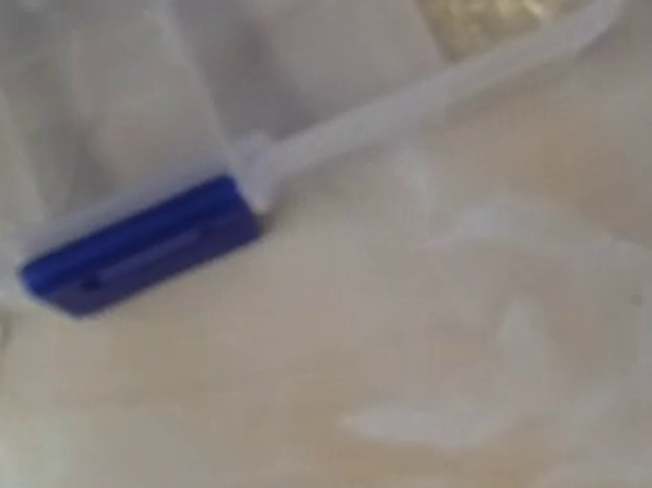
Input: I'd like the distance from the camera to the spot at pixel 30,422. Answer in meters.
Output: 0.127 meters.
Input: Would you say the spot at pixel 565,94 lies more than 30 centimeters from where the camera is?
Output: no
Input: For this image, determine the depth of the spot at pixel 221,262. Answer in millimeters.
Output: The depth is 130 millimeters.
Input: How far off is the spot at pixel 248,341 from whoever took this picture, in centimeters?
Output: The camera is 12.8 centimeters from the spot at pixel 248,341.
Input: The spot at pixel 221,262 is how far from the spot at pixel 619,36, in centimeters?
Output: Roughly 5.9 centimeters.
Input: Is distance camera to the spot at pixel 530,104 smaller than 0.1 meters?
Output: no
